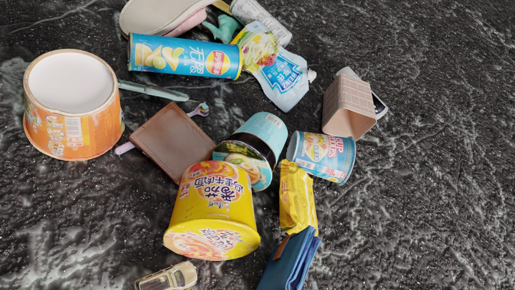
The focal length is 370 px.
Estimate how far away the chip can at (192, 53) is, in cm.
71.2
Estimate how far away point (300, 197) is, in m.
0.619
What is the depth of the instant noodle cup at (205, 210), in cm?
55.8
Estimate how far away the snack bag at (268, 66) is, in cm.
78.0
